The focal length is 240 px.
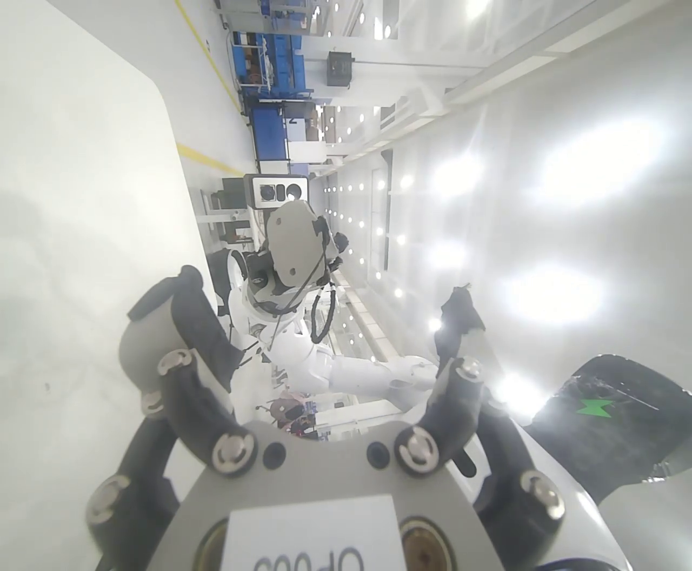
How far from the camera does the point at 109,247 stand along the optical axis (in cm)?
34.6

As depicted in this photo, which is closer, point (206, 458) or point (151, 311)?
point (206, 458)

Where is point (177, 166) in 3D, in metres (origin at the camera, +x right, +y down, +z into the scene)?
(-0.376, -0.284, 0.585)

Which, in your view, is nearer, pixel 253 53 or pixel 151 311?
pixel 151 311

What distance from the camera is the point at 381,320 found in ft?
22.020

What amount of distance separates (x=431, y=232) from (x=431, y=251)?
0.440 metres

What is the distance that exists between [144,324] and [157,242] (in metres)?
0.486

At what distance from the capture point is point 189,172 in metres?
2.273

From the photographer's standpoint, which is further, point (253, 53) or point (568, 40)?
point (253, 53)

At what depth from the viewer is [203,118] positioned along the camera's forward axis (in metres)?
2.862

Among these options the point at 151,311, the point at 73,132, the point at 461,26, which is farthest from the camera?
the point at 461,26

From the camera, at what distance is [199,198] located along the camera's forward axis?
7.937 feet

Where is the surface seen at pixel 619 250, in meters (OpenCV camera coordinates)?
(3.666, -0.431, 3.083)

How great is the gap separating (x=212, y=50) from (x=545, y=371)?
22.959 ft

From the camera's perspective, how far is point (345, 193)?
6.806 meters

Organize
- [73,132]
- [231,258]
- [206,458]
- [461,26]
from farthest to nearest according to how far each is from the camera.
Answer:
1. [461,26]
2. [231,258]
3. [73,132]
4. [206,458]

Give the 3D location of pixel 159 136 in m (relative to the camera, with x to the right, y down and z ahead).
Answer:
(-0.372, -0.316, 0.518)

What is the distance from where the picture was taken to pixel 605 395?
0.433m

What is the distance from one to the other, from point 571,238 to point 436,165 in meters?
2.882

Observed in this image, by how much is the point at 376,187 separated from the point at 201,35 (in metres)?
4.753

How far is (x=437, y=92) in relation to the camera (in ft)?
16.009

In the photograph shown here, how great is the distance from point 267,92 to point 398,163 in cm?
341.0

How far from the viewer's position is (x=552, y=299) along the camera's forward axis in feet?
12.191
